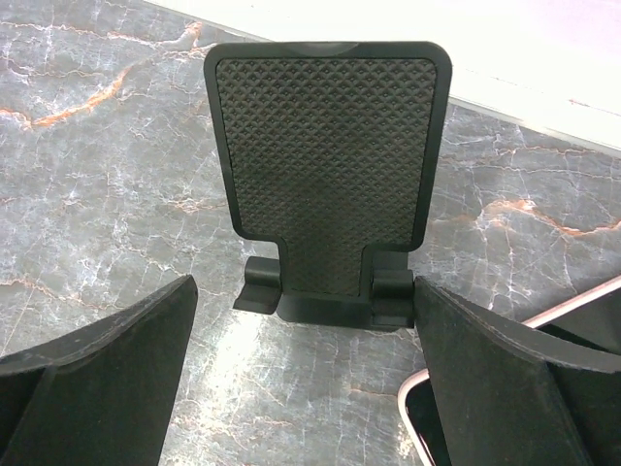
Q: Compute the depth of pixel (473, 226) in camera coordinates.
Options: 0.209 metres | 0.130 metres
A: 0.209 metres
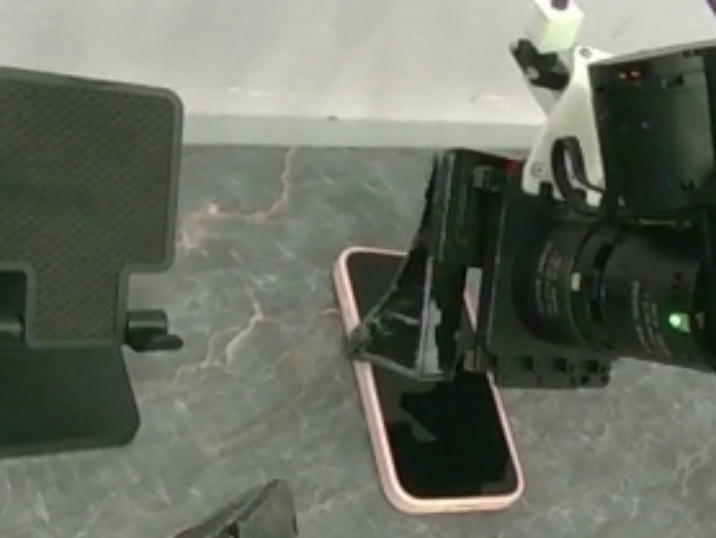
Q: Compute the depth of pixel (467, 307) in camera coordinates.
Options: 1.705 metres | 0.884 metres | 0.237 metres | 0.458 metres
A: 0.458 metres
